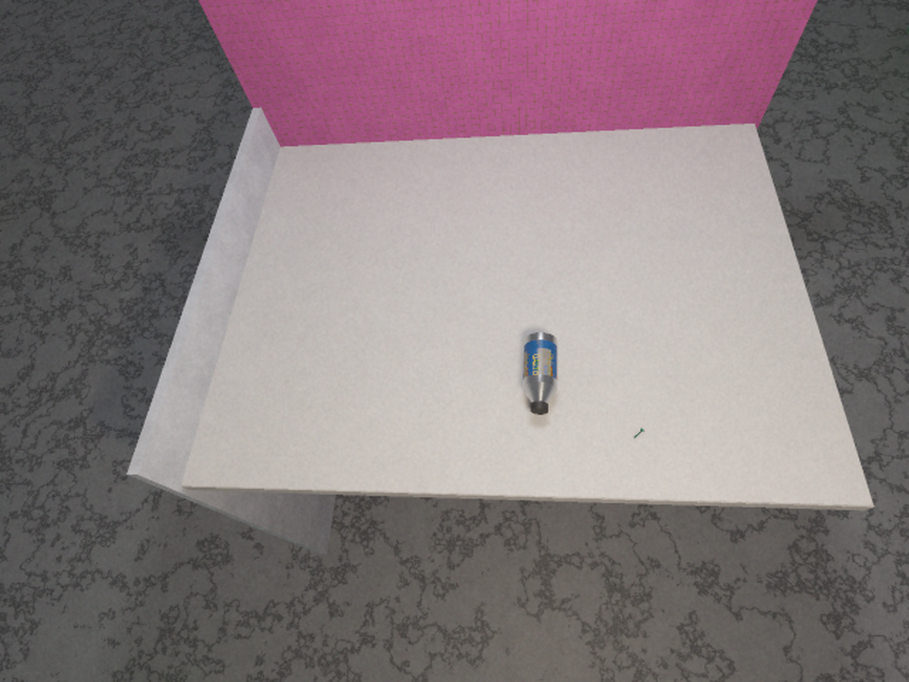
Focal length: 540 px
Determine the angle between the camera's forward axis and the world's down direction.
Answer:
29°
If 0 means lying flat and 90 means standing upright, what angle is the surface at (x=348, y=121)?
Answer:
90°
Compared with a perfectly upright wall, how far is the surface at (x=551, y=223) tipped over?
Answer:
90°
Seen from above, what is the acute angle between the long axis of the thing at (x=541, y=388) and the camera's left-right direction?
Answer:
85°
